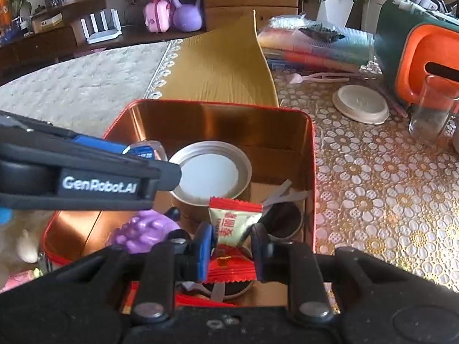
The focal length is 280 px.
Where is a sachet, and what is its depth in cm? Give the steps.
Location: (233, 221)
Edges: (232, 282), (236, 199)
Span in the image = √((236 - 232)² + (282 - 199)²) = 83 px
Physical span ≈ 4.3 cm
Distance = focal length · physical span / span in the image = 280 · 4.3 / 83 = 14.5 cm
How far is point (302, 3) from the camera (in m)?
1.291
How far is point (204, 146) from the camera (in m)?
0.267
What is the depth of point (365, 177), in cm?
27.6
